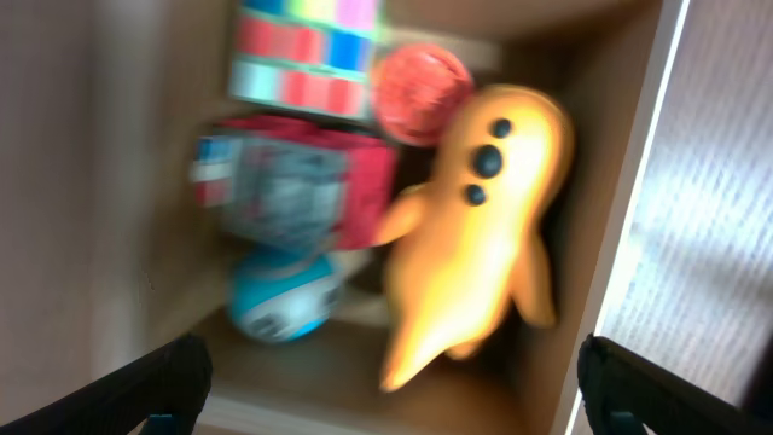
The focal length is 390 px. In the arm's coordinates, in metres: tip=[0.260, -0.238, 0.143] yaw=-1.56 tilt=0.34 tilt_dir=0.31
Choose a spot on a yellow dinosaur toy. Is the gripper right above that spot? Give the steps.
Yellow dinosaur toy: pixel (468, 260)
Spot straight below the gripper: (408, 263)
Gap right in the image ≈ 0.027 m
Gap up in the image ≈ 0.005 m
Image right, in the arm's axes = (cos(yaw), sin(yaw)) = (cos(-1.56), sin(-1.56)) = (0.011, -1.000)
Image up, in the arm's axes = (-sin(yaw), cos(yaw)) = (1.000, 0.011)
Move = gap right · image right + gap up · image up = 0.027 · (0.011, -1.000) + 0.005 · (1.000, 0.011) = (0.005, -0.027) m
New position = tip + move = (0.260, -0.238) + (0.005, -0.027) = (0.265, -0.265) m
Length of the move = √(0.005² + (-0.027)²) = 0.027 m
Lined up (within 0.02 m)? 0.027 ≥ 0.02, so no
